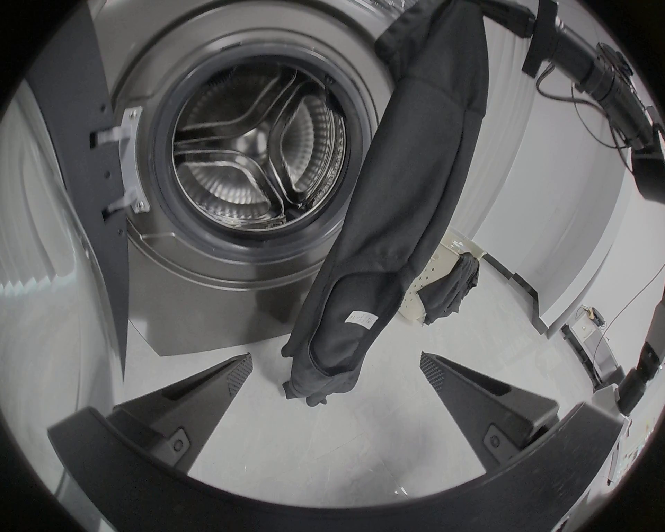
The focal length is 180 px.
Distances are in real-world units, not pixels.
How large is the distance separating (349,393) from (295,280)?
0.356 meters

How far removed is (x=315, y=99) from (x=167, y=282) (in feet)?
1.870

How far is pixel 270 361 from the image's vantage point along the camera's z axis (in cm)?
45.2

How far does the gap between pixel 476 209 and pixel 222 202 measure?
2132mm

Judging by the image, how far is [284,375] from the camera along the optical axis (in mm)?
433

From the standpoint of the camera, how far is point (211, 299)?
0.302 meters

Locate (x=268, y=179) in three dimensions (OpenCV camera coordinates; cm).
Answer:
(-19.2, -25.8, 49.4)

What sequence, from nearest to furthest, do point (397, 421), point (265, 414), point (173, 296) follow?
point (173, 296) → point (265, 414) → point (397, 421)

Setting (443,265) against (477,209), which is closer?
(443,265)

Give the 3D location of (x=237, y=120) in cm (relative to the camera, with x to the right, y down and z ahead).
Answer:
(-24.2, -37.0, 34.7)

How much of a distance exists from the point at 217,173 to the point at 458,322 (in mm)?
1191

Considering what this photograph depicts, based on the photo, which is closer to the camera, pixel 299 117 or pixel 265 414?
pixel 265 414

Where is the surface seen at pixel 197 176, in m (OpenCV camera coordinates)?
(-0.367, -0.244, 0.388)

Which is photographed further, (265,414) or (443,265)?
(443,265)

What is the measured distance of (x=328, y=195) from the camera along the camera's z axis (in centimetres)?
37.5

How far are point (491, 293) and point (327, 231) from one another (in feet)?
5.320

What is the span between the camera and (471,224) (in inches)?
66.13

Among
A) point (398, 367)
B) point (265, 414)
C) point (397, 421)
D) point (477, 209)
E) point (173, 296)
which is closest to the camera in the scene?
point (173, 296)

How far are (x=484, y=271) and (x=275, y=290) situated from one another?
82.45 inches

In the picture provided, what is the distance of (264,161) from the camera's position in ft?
1.480

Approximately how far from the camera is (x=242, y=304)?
35.0cm

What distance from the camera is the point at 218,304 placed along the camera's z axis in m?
0.318

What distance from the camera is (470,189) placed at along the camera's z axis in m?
1.236
